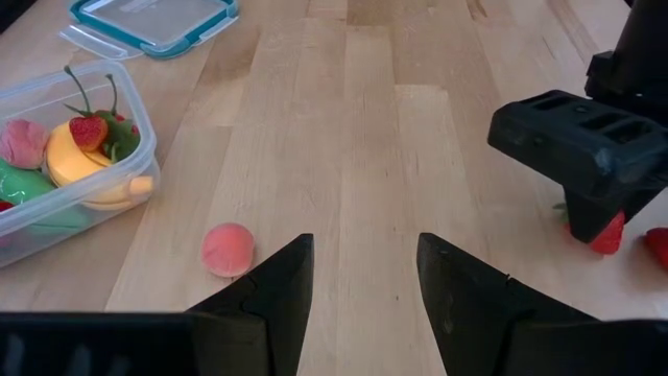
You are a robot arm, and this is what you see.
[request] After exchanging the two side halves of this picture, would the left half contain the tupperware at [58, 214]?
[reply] no
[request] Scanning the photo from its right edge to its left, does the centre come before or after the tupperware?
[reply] before
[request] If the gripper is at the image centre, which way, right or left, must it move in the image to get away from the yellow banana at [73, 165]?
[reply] right
